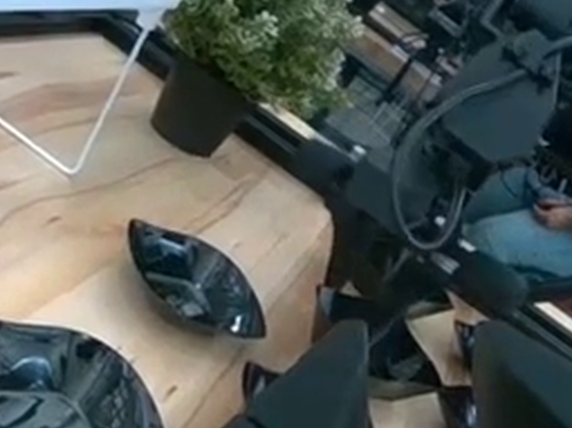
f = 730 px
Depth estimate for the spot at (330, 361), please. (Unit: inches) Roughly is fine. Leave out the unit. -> 4
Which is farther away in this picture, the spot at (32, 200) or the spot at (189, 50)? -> spot at (189, 50)
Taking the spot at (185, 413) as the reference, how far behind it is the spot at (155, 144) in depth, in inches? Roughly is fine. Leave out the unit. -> 10
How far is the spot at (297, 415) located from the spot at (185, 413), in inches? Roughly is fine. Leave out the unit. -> 13
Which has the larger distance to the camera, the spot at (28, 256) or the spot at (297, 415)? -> spot at (28, 256)
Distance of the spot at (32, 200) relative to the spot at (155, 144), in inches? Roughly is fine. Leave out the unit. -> 7
